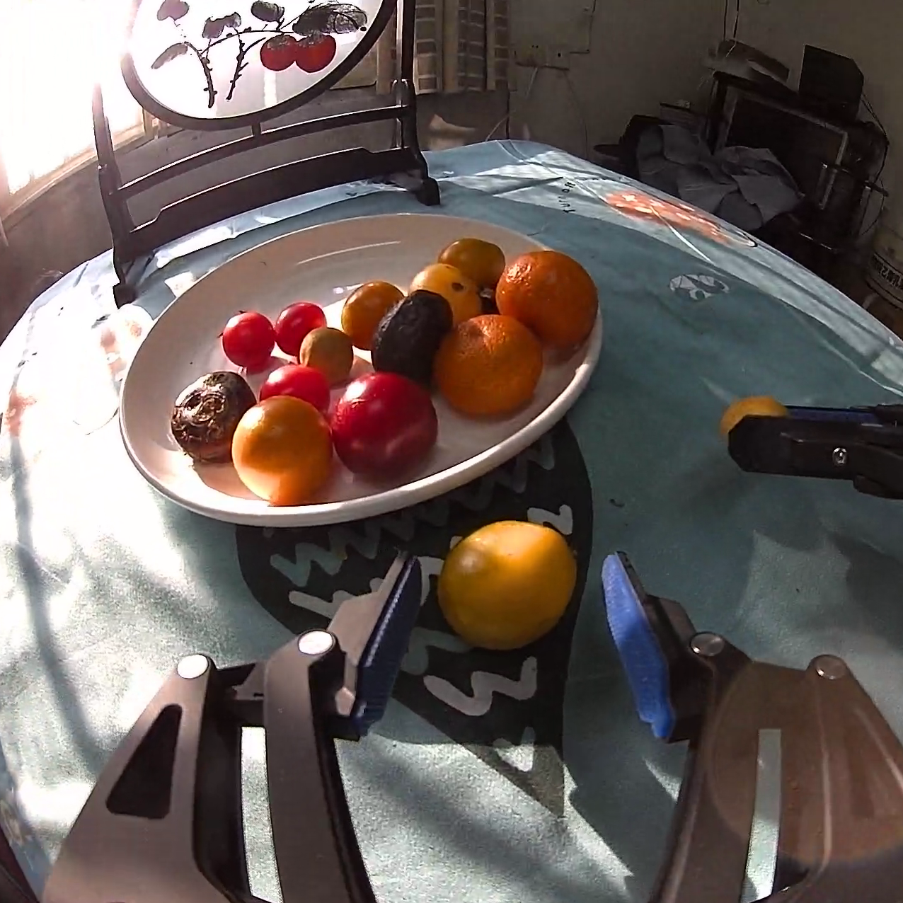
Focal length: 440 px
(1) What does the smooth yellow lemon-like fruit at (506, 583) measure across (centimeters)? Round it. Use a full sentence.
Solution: From the image, the width of the smooth yellow lemon-like fruit at (506, 583) is estimated at 4 cm.
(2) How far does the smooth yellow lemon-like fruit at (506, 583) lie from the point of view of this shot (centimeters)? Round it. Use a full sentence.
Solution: Seen from the camera, the smooth yellow lemon-like fruit at (506, 583) lies at a depth of 11 cm.
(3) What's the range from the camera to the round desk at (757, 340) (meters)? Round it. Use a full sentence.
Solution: In this image, the depth of the round desk at (757, 340) is roughly 0.25 m.
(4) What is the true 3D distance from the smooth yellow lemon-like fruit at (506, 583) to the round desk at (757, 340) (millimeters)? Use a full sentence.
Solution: The direct distance between the smooth yellow lemon-like fruit at (506, 583) and the round desk at (757, 340) works out to 239 mm.
